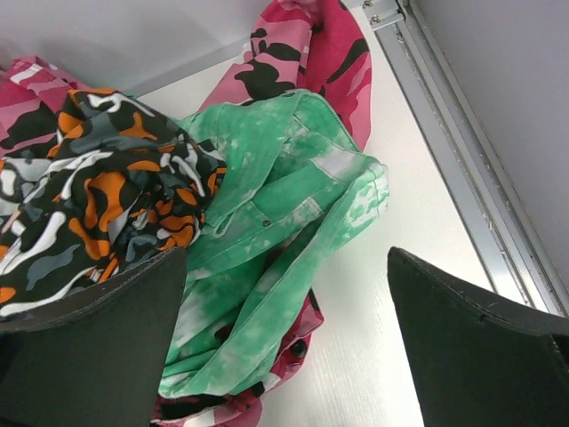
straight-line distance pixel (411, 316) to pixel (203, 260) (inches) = 9
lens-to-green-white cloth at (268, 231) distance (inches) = 12
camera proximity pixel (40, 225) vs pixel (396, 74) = pixel (40, 225)
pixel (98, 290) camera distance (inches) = 4
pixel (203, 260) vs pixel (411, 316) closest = pixel (411, 316)
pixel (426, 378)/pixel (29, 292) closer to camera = pixel (426, 378)
